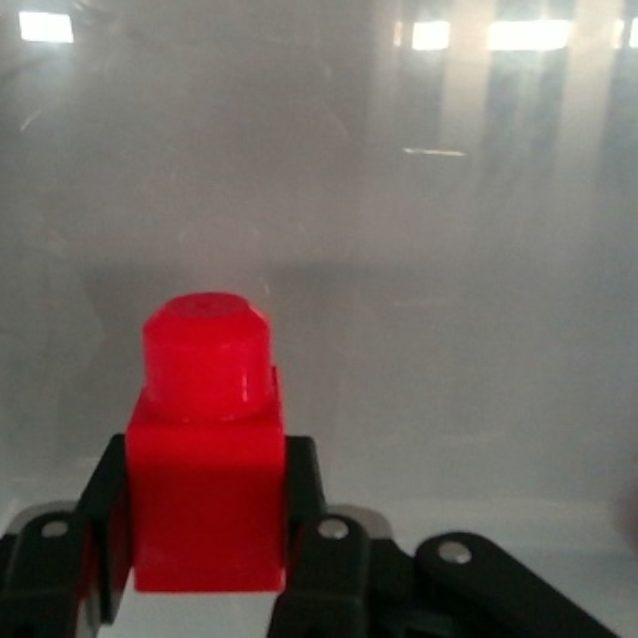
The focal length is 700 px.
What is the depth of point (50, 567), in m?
0.105
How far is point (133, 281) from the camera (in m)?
0.189
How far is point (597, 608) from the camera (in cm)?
21.5
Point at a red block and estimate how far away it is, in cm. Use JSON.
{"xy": [208, 458], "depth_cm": 13.1}
